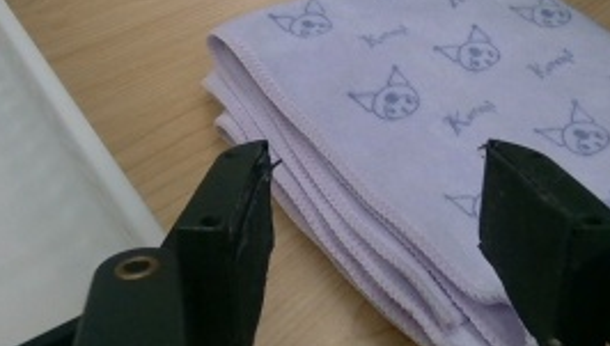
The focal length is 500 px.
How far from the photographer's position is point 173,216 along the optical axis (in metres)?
0.21

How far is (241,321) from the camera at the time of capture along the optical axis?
0.08 meters

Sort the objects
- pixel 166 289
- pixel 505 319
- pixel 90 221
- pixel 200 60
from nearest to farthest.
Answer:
pixel 166 289 → pixel 505 319 → pixel 90 221 → pixel 200 60

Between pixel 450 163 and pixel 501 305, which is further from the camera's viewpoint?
pixel 450 163

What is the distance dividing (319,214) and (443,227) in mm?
45

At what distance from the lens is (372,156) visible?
0.19 m

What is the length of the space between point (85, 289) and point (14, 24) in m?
0.10

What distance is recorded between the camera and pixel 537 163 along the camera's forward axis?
0.09 m

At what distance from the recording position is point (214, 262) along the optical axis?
0.07 metres

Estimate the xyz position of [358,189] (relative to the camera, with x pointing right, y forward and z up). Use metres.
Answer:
(0.020, 0.185, -0.006)

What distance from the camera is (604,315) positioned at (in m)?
0.07

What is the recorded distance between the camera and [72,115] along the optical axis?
0.445 feet

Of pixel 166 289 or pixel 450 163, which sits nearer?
pixel 166 289

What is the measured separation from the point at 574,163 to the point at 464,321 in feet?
0.27

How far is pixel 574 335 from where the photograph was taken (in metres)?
0.07

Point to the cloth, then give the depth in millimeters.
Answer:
(480,92), 214 millimeters

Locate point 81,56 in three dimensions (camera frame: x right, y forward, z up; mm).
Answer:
(-119, 269, 63)

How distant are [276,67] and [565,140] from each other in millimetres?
124
